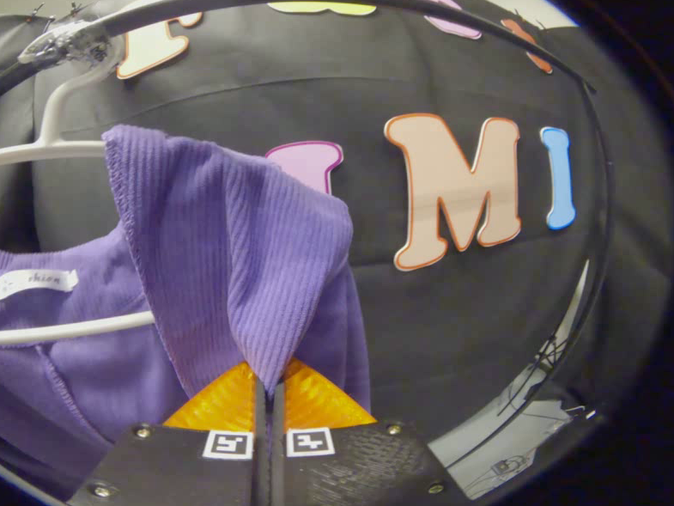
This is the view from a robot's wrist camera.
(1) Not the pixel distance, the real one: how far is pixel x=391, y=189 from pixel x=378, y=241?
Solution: 0.106 m.
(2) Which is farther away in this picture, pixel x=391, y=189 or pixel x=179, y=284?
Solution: Pixel x=391, y=189.
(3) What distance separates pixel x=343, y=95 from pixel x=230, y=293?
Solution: 0.434 m.
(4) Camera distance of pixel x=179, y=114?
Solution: 0.356 m.
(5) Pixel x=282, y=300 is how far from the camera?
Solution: 0.116 m.
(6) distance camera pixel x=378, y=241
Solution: 0.489 m.
